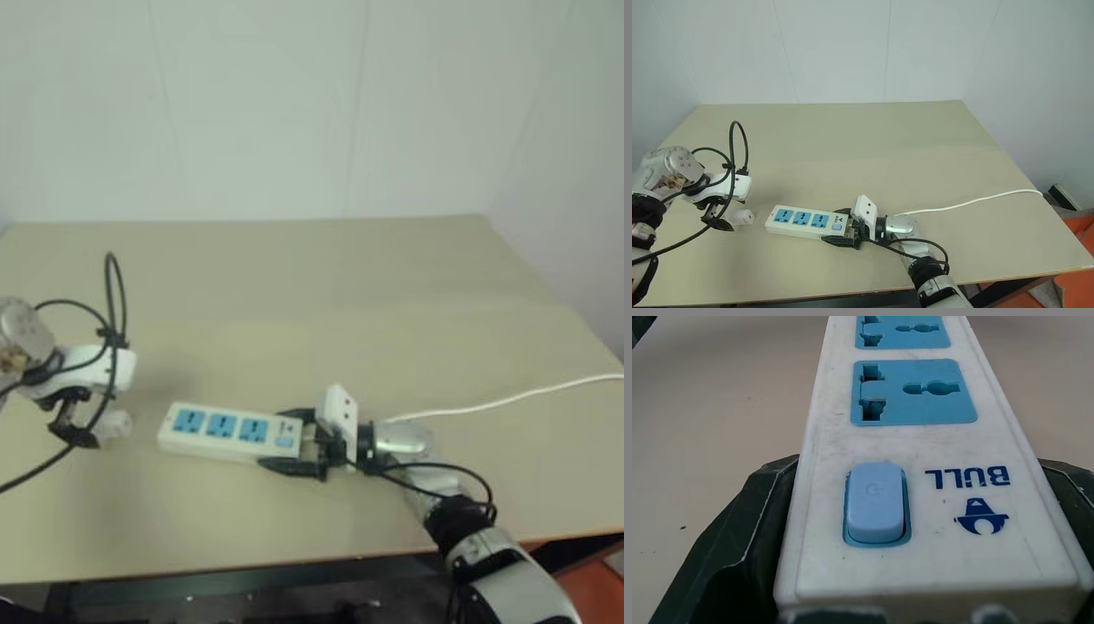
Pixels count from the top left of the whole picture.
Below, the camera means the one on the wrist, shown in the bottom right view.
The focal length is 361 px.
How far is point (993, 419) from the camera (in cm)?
8.9
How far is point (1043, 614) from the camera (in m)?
0.062
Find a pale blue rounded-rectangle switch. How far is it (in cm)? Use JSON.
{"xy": [874, 503], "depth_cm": 6.7}
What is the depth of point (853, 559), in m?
0.062
